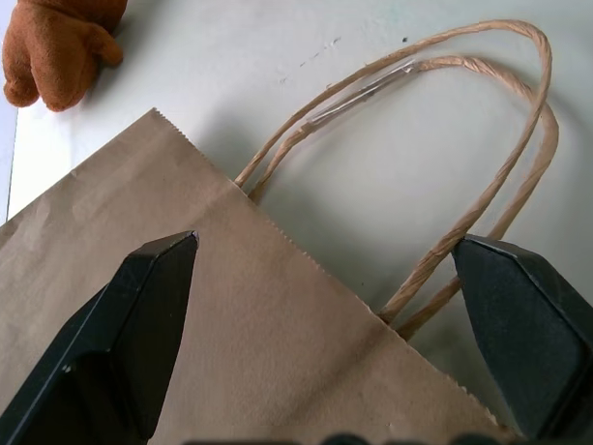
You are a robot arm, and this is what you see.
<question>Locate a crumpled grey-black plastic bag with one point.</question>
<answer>No crumpled grey-black plastic bag in this image</answer>
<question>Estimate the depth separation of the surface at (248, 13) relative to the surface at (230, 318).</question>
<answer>3.7 in</answer>
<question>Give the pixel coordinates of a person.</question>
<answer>Not in frame</answer>
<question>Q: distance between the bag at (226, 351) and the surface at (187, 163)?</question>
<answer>3.2 in</answer>
